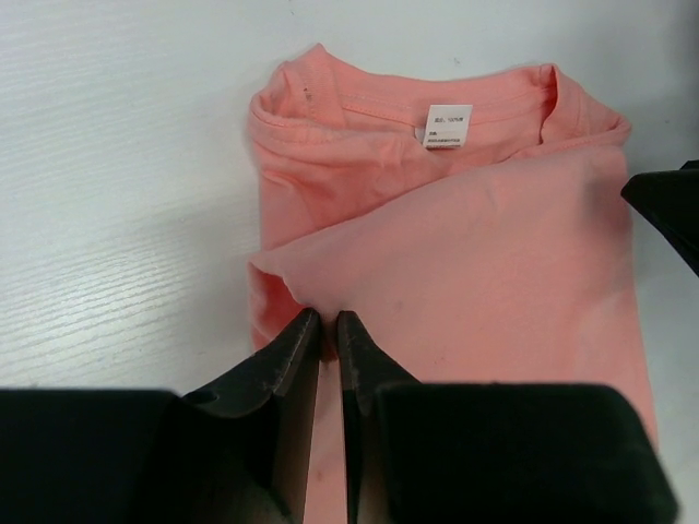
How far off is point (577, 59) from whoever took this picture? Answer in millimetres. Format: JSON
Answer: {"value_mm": 276}
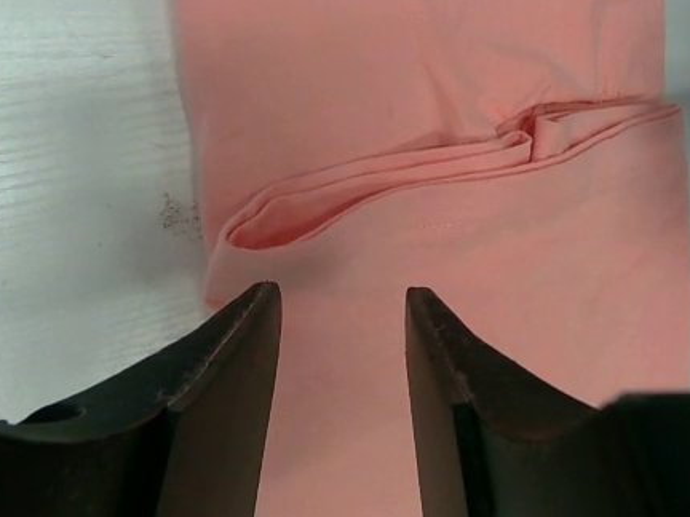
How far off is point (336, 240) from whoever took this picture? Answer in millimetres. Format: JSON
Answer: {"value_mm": 220}
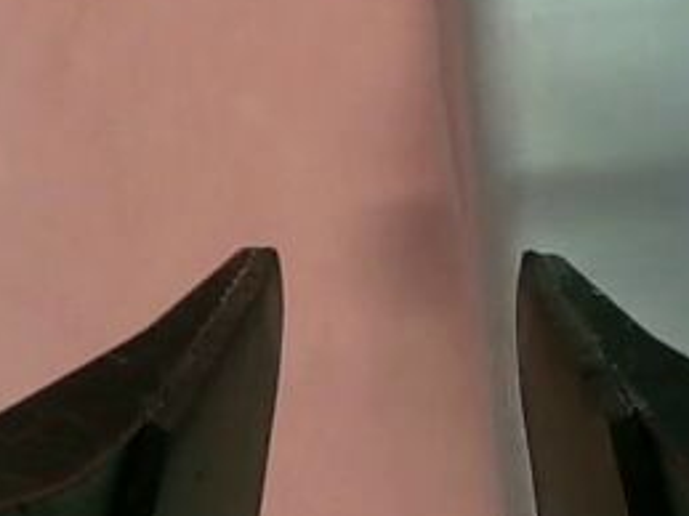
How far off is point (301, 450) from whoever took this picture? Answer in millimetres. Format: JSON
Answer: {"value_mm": 218}
